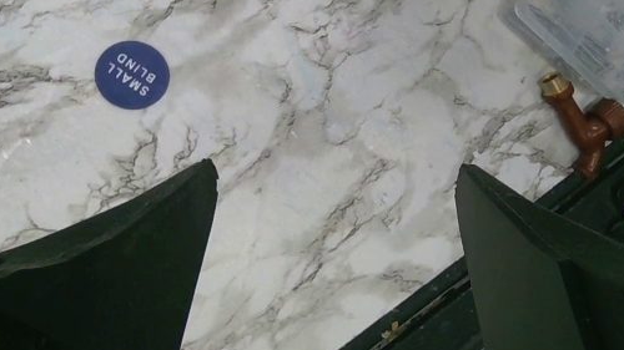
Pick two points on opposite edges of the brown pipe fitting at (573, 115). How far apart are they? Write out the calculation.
True size ≈ 8.1 cm
Endpoints: (542, 89), (606, 143)
Size in pixels = sqrt((606 - 542)^2 + (143 - 89)^2) = 84 px
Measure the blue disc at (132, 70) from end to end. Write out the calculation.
True size ≈ 4.7 cm
Endpoints: (132, 41), (132, 108)
Size in pixels = 108 - 41 = 67 px
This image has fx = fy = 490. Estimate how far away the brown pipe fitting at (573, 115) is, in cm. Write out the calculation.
Depth = focal length * true size / size in pixels = 490 * 8.1 / 84 = 47.2 cm
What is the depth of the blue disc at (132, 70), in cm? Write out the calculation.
Depth = focal length * true size / size in pixels = 490 * 4.7 / 67 = 34.4 cm
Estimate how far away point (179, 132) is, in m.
0.351
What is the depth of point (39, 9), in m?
0.319
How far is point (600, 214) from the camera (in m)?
0.485
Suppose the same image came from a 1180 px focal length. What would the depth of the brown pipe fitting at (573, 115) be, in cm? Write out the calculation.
Depth = focal length * true size / size in pixels = 1180 * 8.1 / 84 = 113.8 cm
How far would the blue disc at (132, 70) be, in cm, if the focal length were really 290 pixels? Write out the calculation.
Depth = focal length * true size / size in pixels = 290 * 4.7 / 67 = 20.3 cm
